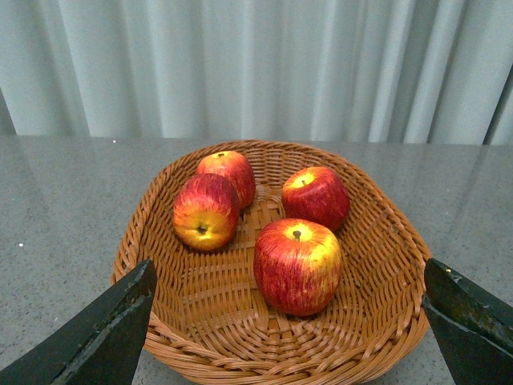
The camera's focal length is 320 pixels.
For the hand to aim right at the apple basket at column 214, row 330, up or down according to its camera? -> down
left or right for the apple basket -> left
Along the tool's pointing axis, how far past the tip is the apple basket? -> about 8.1 centimeters
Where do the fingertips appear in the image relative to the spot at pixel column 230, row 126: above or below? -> below
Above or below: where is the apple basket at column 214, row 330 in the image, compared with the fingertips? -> below
